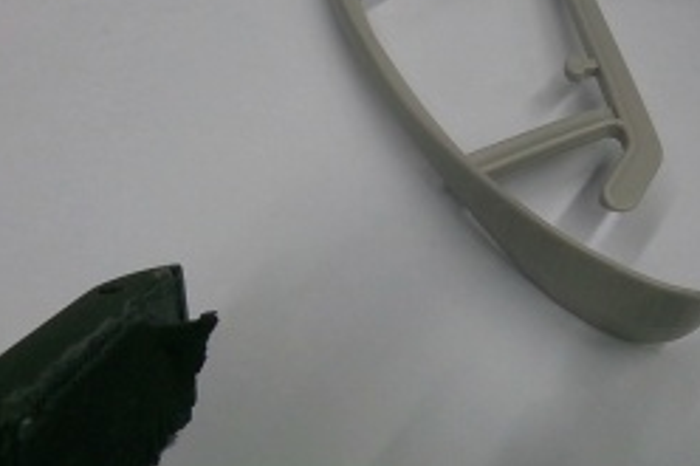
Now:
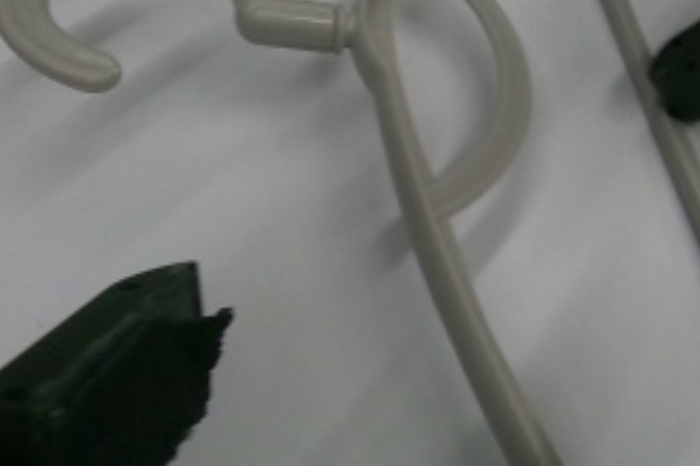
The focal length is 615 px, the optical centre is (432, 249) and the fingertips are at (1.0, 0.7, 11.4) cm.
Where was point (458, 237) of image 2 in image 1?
[376, 21]
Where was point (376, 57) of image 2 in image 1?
out of view
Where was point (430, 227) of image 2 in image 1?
[354, 10]
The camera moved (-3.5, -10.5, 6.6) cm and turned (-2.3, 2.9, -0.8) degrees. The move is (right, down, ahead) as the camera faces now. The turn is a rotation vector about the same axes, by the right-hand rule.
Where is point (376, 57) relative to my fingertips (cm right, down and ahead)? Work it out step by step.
Same point in image 1: out of view, so can't triangulate
Depth ~ 20.2 cm
Right of the camera = (x - centre x) * depth / focal length = (376 - 432) * 20.2 / 615 = -1.8 cm
Down from the camera = (y - centre y) * depth / focal length = (57 - 249) * 20.2 / 615 = -6.3 cm
From the fingertips = (right, down, depth) - fingertips = (-1.8, -6.3, 20.2) - (1.0, 0.7, 11.4) = (-2.8, -7.0, 8.8) cm
If I closed now, would that point be between the fingertips? no
